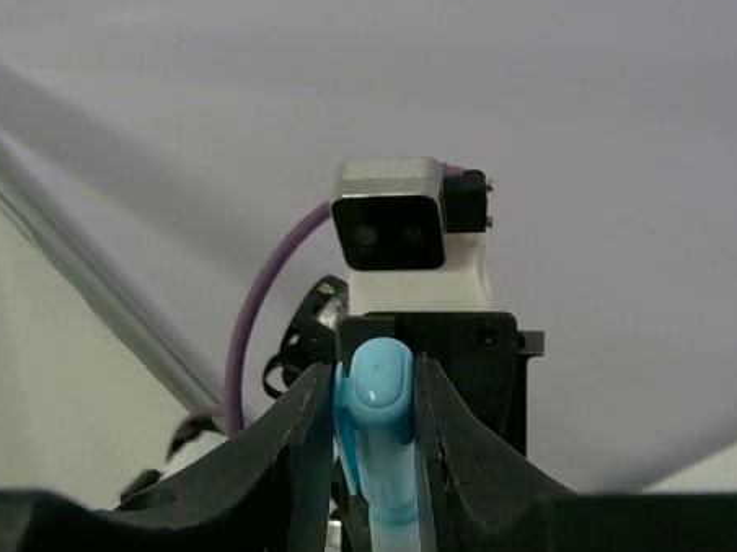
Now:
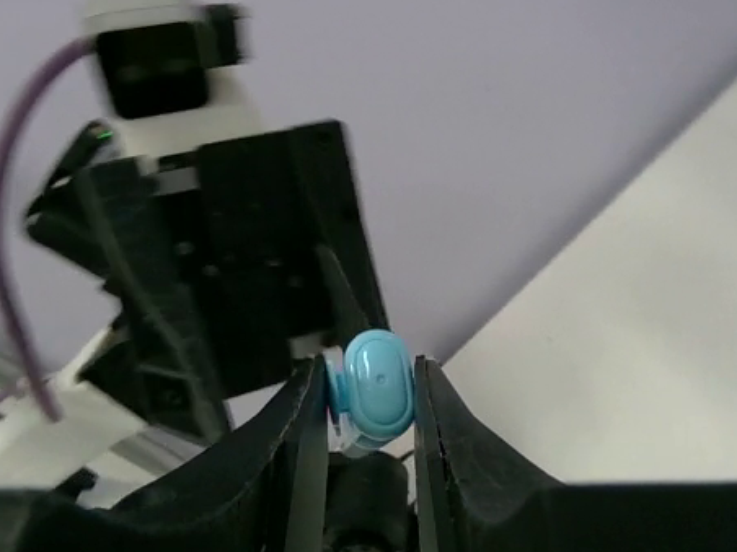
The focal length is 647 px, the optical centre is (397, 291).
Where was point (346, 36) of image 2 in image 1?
[619, 161]
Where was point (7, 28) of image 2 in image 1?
[311, 97]
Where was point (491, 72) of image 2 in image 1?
out of view
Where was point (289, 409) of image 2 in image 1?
on the gripper
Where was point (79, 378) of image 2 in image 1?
hidden
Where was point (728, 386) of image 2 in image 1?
out of view
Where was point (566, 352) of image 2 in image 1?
out of view
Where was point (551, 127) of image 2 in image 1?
out of view
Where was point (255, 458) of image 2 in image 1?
on the gripper
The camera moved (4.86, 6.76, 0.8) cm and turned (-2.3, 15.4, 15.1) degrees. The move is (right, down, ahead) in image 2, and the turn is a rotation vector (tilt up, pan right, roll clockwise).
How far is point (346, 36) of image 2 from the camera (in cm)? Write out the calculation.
In image 1: (619, 161)
Lens distortion: small
With the camera's turn undone = (619, 161) rotated by (2.3, -15.4, -15.1) degrees = (398, 111)
Parallax in y = 111 - 36 = 75 px
Pixels from centre = 111 - 291 = -180 px
Depth = (focal length × move down - pixels from centre × move ahead) / parallax = (647 × 6.76 - (-180) × 0.8) / 75 = (4373.72 - (-144)) / 75 = 4517.72 / 75 = 60.2 cm
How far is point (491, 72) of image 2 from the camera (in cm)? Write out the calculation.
In image 1: out of view, so can't triangulate
Depth ≈ 63.1 cm
